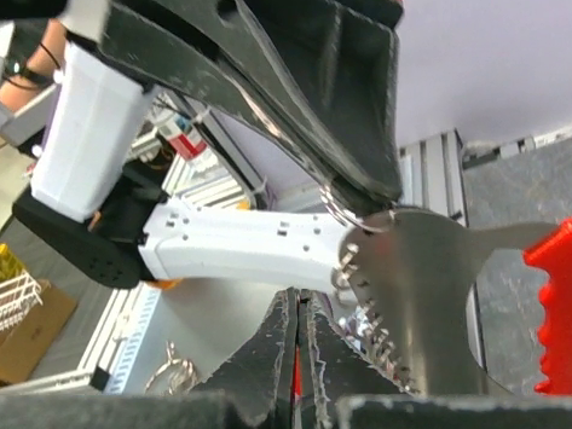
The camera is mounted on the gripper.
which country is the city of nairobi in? kenya
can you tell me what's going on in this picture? a white and black robot arm is by a metal-framed work table, with a toothed metal piece and a red handle close to the camera.
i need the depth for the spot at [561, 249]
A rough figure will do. around 14 centimeters
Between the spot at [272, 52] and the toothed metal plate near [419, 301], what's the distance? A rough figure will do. around 9 centimeters
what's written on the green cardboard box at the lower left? the box is brown, not green
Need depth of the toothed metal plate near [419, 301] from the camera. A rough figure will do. around 16 centimeters
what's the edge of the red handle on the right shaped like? wavy, with rounded bumps
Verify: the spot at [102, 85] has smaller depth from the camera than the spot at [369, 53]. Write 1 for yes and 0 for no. 0
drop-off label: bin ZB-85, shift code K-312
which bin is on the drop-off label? ZB-85
